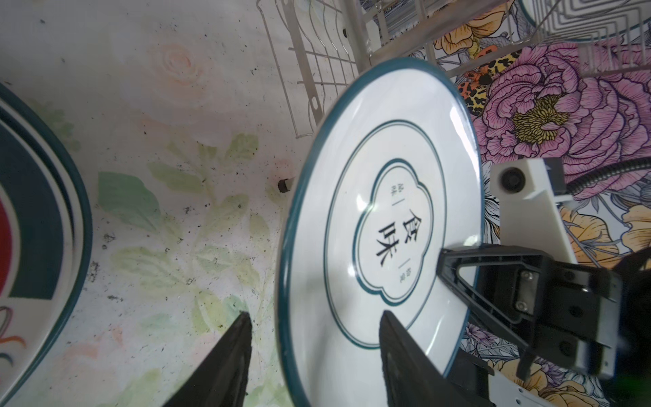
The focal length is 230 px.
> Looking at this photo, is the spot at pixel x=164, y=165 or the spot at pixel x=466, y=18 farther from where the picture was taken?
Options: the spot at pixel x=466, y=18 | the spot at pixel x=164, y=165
the spot at pixel x=164, y=165
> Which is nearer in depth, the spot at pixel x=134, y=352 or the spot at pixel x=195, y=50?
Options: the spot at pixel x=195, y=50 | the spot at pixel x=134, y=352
the spot at pixel x=134, y=352
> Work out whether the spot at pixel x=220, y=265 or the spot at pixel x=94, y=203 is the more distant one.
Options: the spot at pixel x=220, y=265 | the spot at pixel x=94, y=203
the spot at pixel x=220, y=265
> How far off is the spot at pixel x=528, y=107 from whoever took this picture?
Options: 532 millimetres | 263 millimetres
532 millimetres
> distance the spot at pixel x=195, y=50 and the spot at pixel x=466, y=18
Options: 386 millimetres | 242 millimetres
242 millimetres
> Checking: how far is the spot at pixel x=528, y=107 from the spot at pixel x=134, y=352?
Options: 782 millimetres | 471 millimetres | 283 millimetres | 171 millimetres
782 millimetres
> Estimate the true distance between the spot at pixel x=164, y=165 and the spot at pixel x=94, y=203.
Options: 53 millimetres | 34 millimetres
53 millimetres
